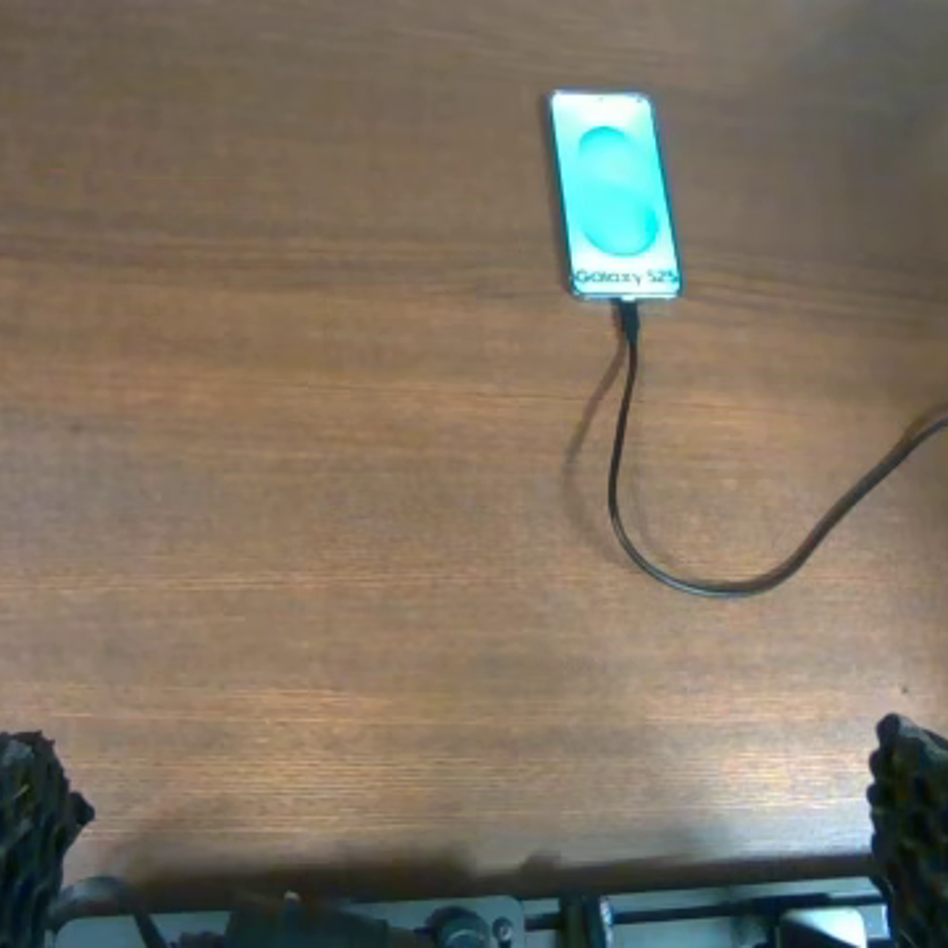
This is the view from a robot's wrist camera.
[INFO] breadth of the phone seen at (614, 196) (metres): 0.068
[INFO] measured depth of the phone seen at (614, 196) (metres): 0.533
